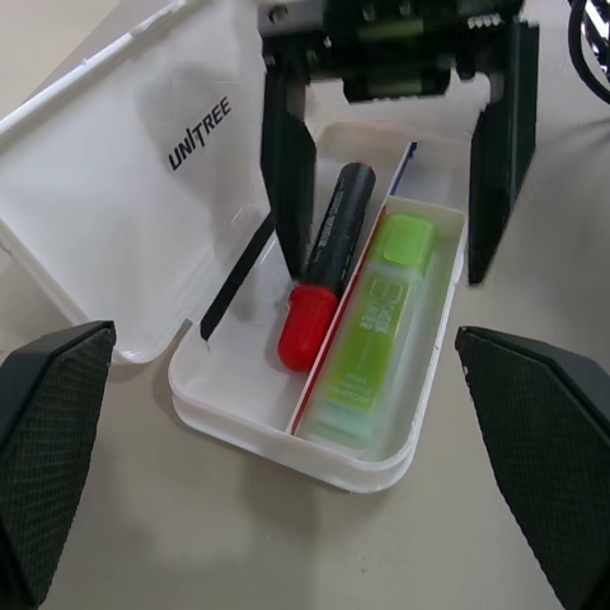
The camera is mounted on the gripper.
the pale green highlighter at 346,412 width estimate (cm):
2.4
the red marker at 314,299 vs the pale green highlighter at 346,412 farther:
red marker
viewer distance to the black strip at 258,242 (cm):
23.3
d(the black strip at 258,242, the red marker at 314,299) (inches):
2.0
